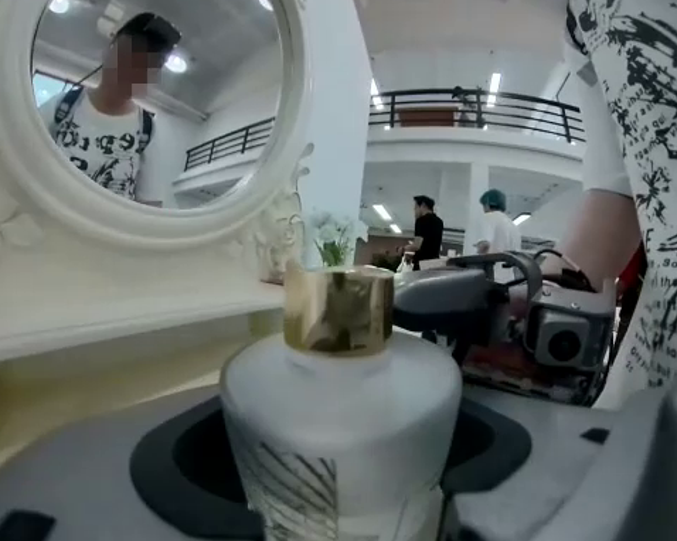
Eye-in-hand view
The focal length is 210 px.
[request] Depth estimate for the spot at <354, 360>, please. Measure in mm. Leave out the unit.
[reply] 78
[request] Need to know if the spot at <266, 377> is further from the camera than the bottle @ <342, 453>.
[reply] yes
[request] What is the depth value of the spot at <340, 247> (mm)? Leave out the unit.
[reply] 547
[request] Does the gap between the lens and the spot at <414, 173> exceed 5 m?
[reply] no
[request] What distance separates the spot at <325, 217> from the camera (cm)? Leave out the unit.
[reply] 53.0
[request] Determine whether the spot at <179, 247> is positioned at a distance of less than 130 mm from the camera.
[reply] no
